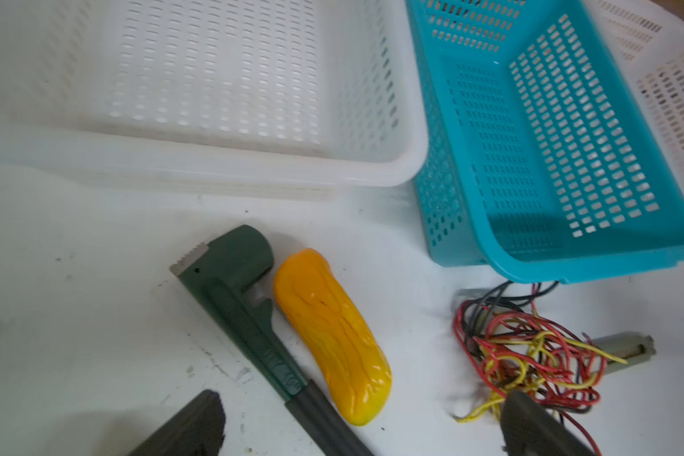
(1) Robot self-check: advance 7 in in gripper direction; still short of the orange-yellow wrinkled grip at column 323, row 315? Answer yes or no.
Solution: no
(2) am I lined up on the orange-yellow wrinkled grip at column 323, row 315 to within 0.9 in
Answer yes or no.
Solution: no
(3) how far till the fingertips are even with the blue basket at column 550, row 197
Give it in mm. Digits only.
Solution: 285
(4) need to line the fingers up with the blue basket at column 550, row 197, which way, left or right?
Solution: right
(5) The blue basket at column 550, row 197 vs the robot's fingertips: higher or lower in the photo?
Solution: higher
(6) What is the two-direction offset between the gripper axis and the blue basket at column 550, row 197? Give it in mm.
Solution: right: 241; down: 26
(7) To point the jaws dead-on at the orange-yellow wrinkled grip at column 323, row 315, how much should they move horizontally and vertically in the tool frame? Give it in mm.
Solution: left: 26; down: 38
